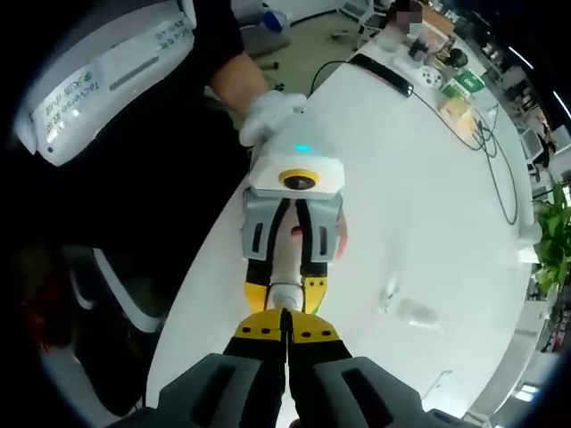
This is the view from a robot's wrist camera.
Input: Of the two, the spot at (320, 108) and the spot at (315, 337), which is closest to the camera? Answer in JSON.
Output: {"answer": "spot at (315, 337)"}
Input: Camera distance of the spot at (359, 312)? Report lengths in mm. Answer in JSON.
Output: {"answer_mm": 237}
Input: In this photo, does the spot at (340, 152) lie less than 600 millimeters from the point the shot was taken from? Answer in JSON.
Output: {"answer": true}
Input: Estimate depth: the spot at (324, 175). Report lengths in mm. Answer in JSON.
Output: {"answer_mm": 125}
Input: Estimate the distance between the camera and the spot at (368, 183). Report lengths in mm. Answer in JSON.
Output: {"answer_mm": 267}
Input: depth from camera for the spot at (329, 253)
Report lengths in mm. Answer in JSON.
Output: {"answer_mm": 168}
